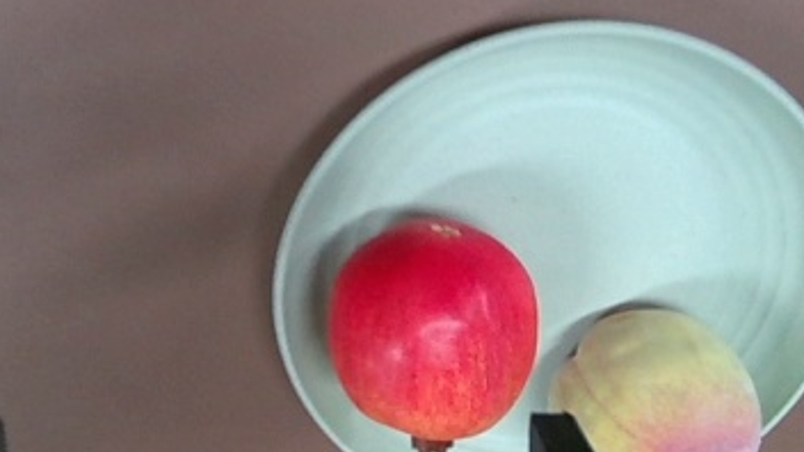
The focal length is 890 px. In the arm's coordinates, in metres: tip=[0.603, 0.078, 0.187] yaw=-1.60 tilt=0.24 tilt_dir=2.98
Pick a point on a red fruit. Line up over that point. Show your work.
Red fruit: at (432, 327)
Where the gripper would land: (308, 98)
Offset right in the image: about 0.043 m
Offset up in the image: about -0.056 m
Image right, in the arm's axes = (cos(yaw), sin(yaw)) = (cos(-1.60), sin(-1.60)) = (-0.029, -1.000)
Image up, in the arm's axes = (-sin(yaw), cos(yaw)) = (1.000, -0.029)
Move = offset right * image right + offset up * image up = 0.043 * (-0.029, -1.000) + (-0.056) * (1.000, -0.029) = (-0.057, -0.041) m
New position = tip + move = (0.603, 0.078) + (-0.057, -0.041) = (0.546, 0.037) m
Distance to move = sqrt((-0.057)^2 + (-0.041)^2) = 0.070 m
Lined up already (within 0.02 m)? 0.070 >= 0.02, so no
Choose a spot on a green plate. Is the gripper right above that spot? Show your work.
Green plate: at (617, 140)
Where the gripper would land: (308, 98)
Offset right in the image: about 0.118 m
Offset up in the image: about -0.016 m
Image right, in the arm's axes = (cos(yaw), sin(yaw)) = (cos(-1.60), sin(-1.60)) = (-0.029, -1.000)
Image up, in the arm's axes = (-sin(yaw), cos(yaw)) = (1.000, -0.029)
Move = offset right * image right + offset up * image up = 0.118 * (-0.029, -1.000) + (-0.016) * (1.000, -0.029) = (-0.019, -0.118) m
New position = tip + move = (0.603, 0.078) + (-0.019, -0.118) = (0.584, -0.040) m
Distance to move = sqrt((-0.019)^2 + (-0.118)^2) = 0.120 m
Lined up (within 0.02 m)? 0.120 >= 0.02, so no
